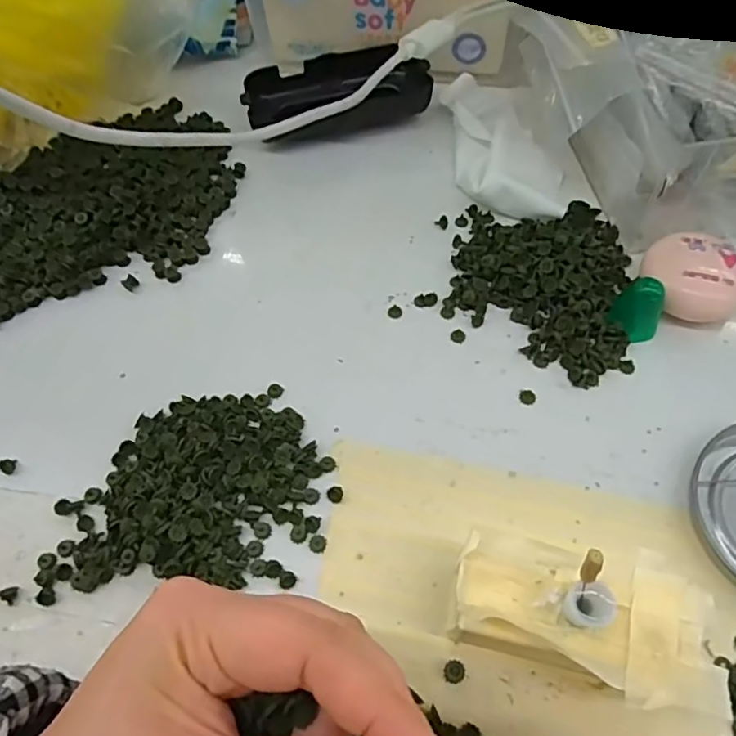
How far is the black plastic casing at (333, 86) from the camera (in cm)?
37.3
